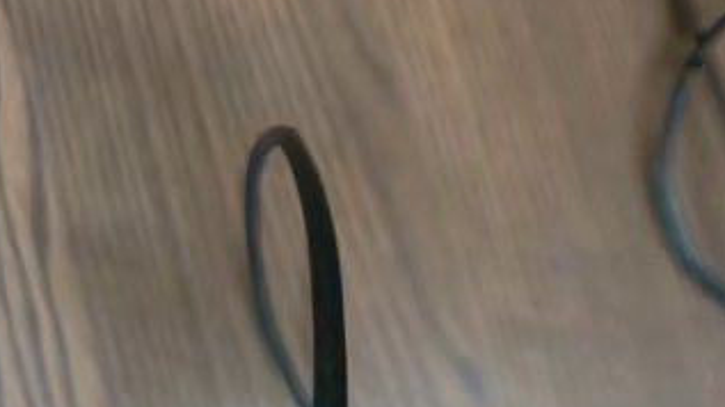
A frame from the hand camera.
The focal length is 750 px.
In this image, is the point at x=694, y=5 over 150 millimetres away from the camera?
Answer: Yes.
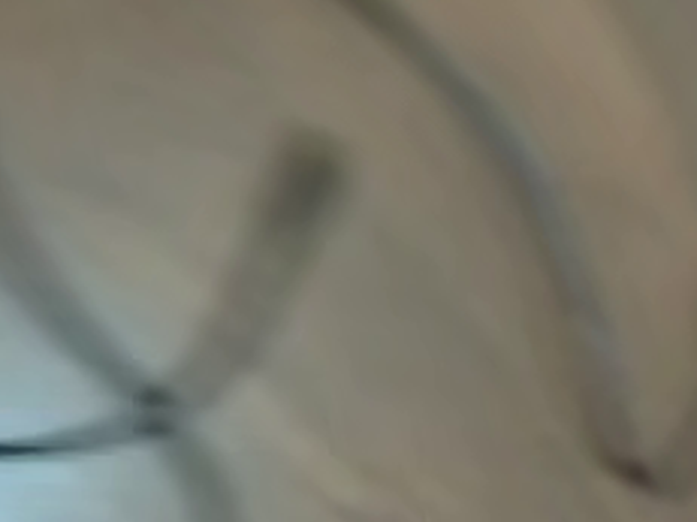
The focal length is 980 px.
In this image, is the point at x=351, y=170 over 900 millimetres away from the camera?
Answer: No.
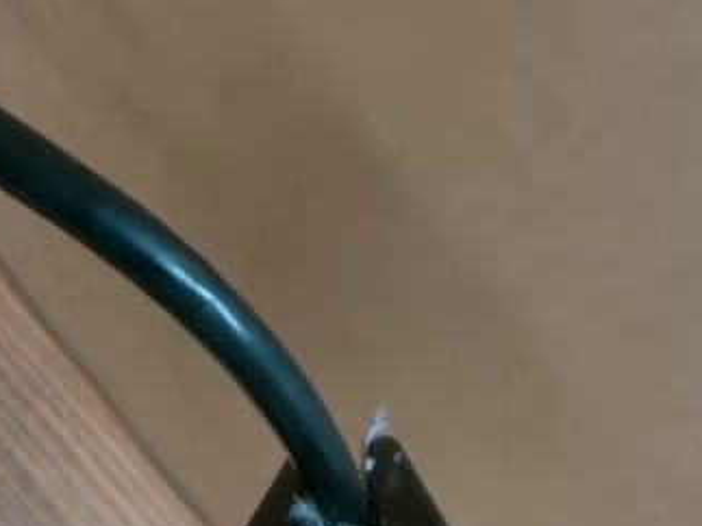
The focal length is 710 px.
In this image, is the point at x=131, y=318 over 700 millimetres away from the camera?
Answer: No.
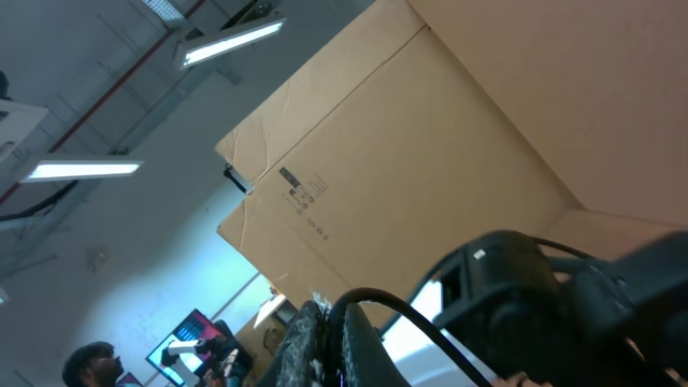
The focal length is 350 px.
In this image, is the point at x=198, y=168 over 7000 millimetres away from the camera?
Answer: No.
